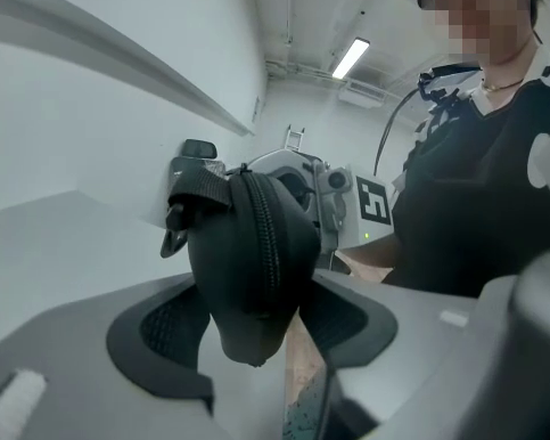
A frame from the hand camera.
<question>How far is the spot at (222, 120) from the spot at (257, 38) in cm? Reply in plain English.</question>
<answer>The distance of the spot at (222, 120) from the spot at (257, 38) is about 161 cm.</answer>
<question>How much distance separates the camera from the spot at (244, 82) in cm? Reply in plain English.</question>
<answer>The photo places the spot at (244, 82) at a depth of 190 cm.</answer>
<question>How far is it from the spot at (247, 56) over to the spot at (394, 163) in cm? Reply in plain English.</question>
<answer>The Euclidean distance from the spot at (247, 56) to the spot at (394, 163) measures 379 cm.</answer>
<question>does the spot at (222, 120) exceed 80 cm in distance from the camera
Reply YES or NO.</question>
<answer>YES.</answer>
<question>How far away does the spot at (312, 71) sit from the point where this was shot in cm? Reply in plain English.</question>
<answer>In this image, the depth of the spot at (312, 71) is roughly 272 cm.</answer>
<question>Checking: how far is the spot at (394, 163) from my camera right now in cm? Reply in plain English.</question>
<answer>Looking through the camera, the spot at (394, 163) is about 351 cm away.</answer>
